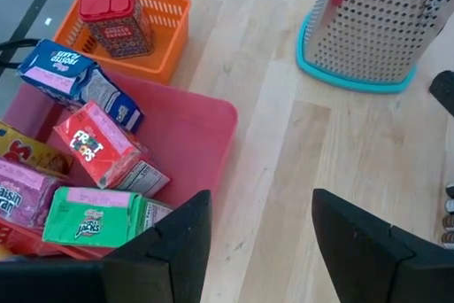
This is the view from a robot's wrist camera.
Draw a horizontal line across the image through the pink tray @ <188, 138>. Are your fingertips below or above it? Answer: below
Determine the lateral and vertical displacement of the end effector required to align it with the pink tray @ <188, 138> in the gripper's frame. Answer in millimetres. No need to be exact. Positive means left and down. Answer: 69, 56
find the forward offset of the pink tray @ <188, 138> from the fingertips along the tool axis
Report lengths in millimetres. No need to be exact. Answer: 247
